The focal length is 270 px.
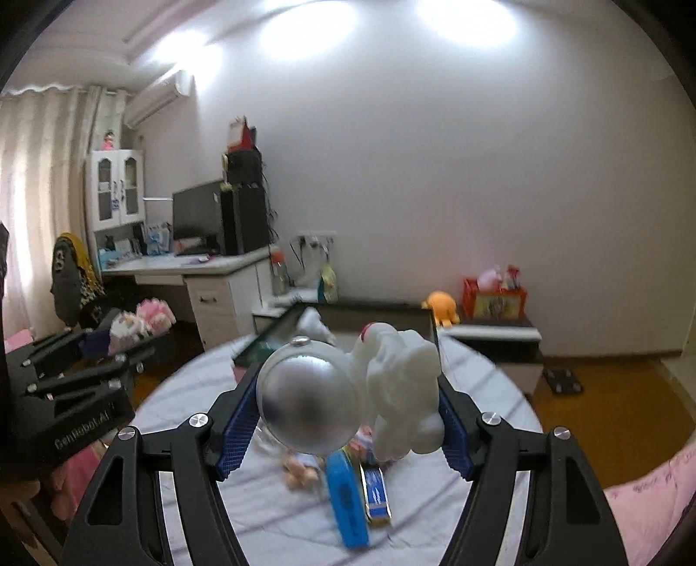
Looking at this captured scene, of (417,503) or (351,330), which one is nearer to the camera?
(417,503)

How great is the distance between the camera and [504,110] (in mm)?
996

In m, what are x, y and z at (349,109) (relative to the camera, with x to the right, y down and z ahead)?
(0.036, -1.053, 1.230)

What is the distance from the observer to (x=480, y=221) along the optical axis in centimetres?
126.3

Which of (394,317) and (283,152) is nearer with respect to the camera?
(394,317)

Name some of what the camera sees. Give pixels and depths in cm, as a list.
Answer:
- wall [435, 173]: 124.6 cm

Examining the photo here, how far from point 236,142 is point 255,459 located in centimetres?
147.6

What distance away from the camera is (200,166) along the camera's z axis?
1.577 meters

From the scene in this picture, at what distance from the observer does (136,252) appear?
6.257 ft

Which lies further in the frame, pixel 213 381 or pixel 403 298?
pixel 403 298

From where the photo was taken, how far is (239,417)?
3.04 inches

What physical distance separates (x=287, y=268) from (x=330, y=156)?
2.374 ft

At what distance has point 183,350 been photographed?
178.5 centimetres

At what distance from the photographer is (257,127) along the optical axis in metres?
1.386

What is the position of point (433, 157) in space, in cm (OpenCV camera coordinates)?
(48.1, -74.0, 121.8)

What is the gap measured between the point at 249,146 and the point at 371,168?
68.5 cm

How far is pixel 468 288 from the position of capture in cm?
125.8

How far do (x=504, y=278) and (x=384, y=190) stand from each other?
0.803 meters
